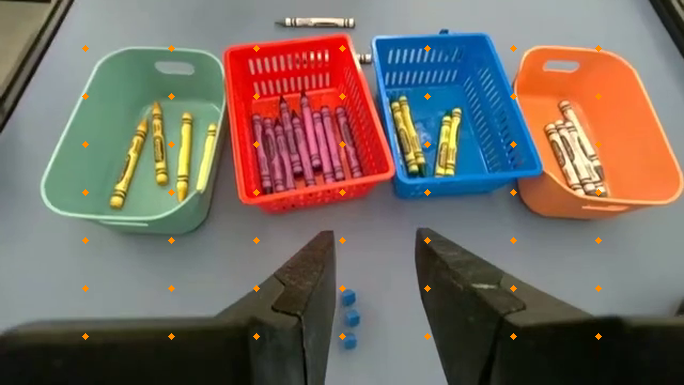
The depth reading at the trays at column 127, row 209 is 28.5 cm.
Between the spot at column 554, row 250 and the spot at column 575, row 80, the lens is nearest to the spot at column 554, row 250.
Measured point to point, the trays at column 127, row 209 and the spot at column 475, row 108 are 32.7 cm apart.
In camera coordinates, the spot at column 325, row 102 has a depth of 34.5 cm.
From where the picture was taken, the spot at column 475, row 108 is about 34.2 cm away.
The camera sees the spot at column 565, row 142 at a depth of 33.1 cm.
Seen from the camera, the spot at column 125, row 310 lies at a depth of 25.5 cm.
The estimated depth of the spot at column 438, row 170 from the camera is 31.2 cm.
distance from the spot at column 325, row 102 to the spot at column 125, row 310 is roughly 24.5 cm
